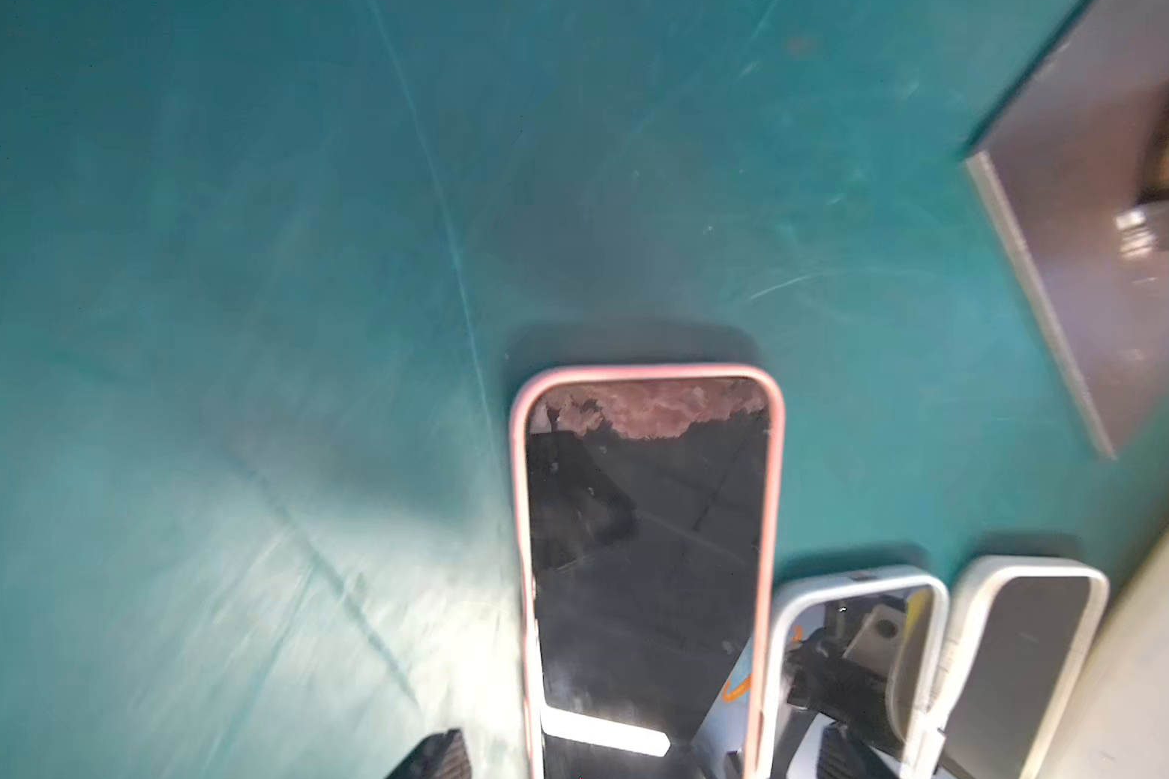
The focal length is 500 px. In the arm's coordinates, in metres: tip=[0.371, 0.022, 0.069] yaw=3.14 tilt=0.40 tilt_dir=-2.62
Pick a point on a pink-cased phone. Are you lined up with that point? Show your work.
Pink-cased phone: at (644, 589)
Going straight down, the gripper lands at: (580, 589)
Gap right in the image ≈ 0.020 m
Gap up in the image ≈ -0.004 m
Image right, in the arm's axes = (cos(yaw), sin(yaw)) = (cos(3.14), sin(3.14)) = (-1.000, 0.002)
Image up, in the arm's axes = (-sin(yaw), cos(yaw)) = (-0.002, -1.000)
Move = gap right * image right + gap up * image up = 0.020 * (-1.000, 0.002) + (-0.004) * (-0.002, -1.000) = (-0.020, 0.004) m
Goal = tip + move = (0.371, 0.022) + (-0.020, 0.004) = (0.351, 0.026) m
Length of the move = sqrt((-0.020)^2 + 0.004^2) = 0.02040 m
Lined up (within 0.02 m)? 0.02040 >= 0.02, so no
